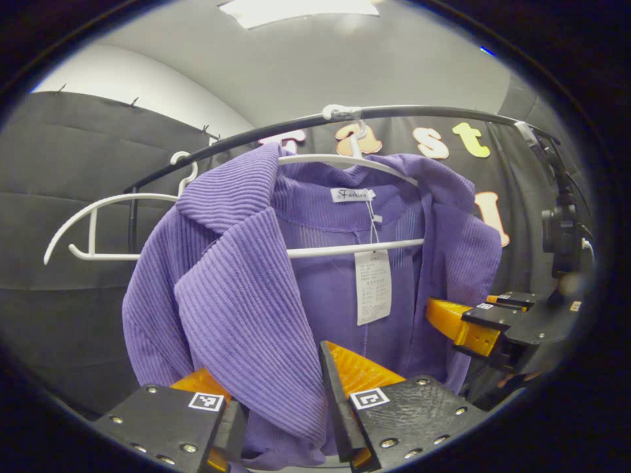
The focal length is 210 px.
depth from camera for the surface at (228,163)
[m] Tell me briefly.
It's about 0.140 meters away.

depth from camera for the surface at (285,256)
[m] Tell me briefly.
It's about 0.117 meters away.

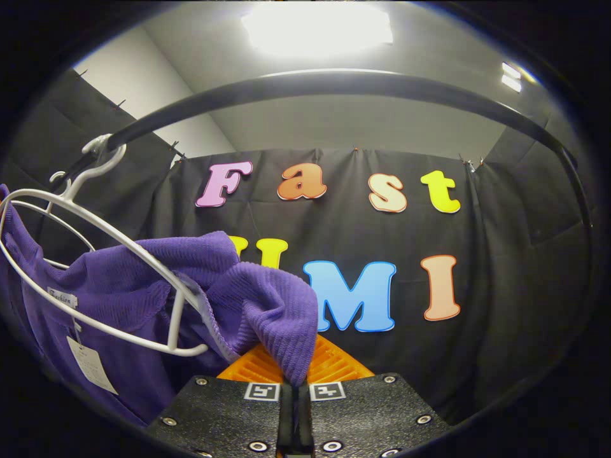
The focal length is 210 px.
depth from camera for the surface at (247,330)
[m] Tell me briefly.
It's about 0.104 meters away.

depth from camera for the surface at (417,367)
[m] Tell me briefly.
It's about 0.519 meters away.

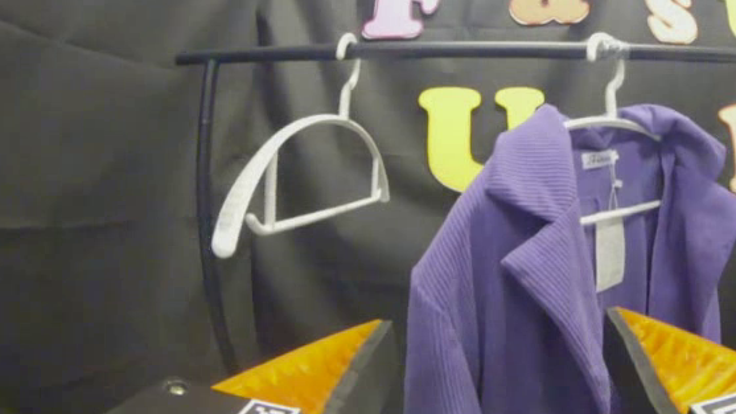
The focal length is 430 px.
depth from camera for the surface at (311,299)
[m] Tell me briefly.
It's about 1.141 meters away.

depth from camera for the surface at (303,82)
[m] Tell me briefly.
It's about 1.168 meters away.

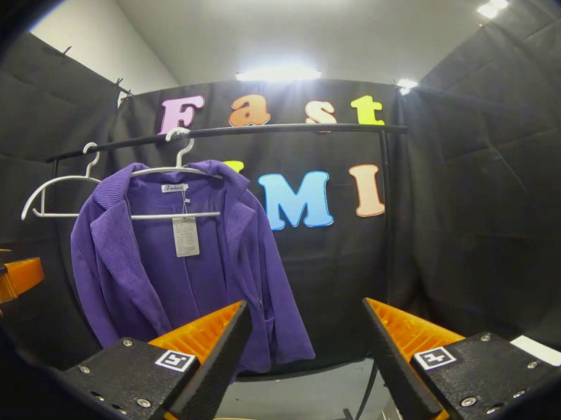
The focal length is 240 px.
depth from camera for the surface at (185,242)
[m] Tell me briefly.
It's about 0.437 meters away.

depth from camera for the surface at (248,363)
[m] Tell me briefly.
It's about 0.494 meters away.

